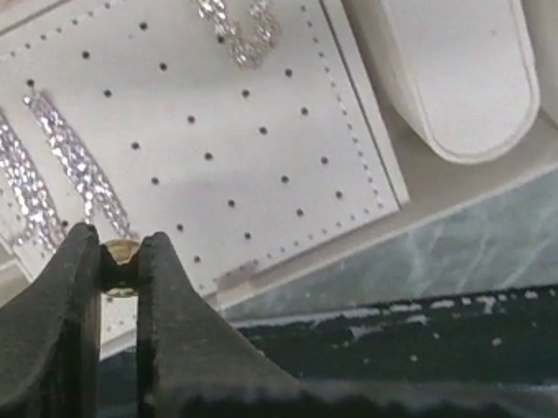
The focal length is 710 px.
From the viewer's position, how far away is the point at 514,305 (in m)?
0.363

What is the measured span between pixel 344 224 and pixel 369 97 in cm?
4.0

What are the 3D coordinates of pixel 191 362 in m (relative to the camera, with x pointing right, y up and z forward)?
(-0.010, -0.017, 0.082)

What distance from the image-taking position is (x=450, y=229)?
1.081 feet

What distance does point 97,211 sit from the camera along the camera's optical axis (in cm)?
19.3

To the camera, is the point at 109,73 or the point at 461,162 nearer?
the point at 109,73

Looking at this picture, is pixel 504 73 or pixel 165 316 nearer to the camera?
pixel 165 316

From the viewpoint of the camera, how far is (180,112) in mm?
185

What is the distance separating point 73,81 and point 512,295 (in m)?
0.255

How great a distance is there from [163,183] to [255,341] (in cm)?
16.1

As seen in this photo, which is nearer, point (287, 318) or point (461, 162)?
point (461, 162)

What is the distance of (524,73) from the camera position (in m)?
0.193

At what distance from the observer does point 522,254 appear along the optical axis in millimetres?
347

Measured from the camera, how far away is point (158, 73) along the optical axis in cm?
17.9

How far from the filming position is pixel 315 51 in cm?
18.5

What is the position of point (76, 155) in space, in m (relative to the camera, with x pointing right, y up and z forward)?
(-0.054, 0.014, 0.183)

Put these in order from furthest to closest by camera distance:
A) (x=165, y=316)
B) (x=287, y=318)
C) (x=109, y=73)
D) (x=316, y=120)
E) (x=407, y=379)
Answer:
(x=407, y=379)
(x=287, y=318)
(x=316, y=120)
(x=109, y=73)
(x=165, y=316)

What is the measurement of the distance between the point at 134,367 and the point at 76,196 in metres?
0.119

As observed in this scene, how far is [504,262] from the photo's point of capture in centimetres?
34.8

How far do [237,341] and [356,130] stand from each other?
118 millimetres

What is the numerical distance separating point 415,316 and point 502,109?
17.3cm

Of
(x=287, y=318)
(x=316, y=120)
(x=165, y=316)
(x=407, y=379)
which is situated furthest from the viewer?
(x=407, y=379)

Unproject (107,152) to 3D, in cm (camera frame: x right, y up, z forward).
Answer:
(-4.6, 1.5, 18.6)
